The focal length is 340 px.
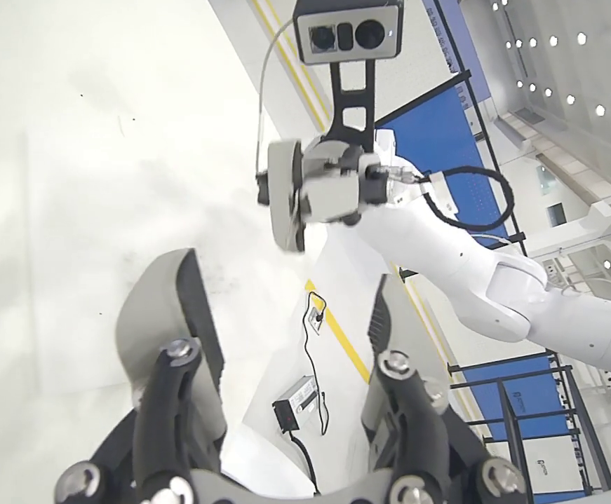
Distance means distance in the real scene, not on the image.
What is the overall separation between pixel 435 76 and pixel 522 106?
6.275 metres

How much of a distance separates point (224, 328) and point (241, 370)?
0.181 ft

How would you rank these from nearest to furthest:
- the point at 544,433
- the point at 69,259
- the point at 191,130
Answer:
the point at 69,259
the point at 191,130
the point at 544,433

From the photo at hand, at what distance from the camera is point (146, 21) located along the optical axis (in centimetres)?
42.0

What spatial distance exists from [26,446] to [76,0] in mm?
404

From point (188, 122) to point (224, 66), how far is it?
187mm

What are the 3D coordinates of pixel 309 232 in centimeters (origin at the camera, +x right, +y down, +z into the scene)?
(0.8, -3.6, 63.9)

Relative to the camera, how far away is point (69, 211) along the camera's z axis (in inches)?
10.24

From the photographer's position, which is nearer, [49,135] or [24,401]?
[24,401]

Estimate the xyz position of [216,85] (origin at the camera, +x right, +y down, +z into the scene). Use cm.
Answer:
(-13.2, -24.5, 51.3)

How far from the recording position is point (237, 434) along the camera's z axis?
1.101ft

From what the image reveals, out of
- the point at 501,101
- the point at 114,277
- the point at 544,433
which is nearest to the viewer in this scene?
the point at 114,277

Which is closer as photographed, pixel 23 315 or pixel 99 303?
pixel 23 315

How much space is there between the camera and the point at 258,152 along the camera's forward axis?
558mm

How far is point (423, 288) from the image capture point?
403.0 cm

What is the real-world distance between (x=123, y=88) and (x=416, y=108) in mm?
2920

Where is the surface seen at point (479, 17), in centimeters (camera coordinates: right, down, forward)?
(338.5, -456.2, 673.7)

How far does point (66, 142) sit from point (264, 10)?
3.112m

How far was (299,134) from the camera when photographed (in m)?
2.726

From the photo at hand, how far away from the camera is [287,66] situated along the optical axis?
2.913 m

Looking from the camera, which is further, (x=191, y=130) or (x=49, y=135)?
(x=191, y=130)

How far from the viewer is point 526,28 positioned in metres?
6.618

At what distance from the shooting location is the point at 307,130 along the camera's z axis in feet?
9.442
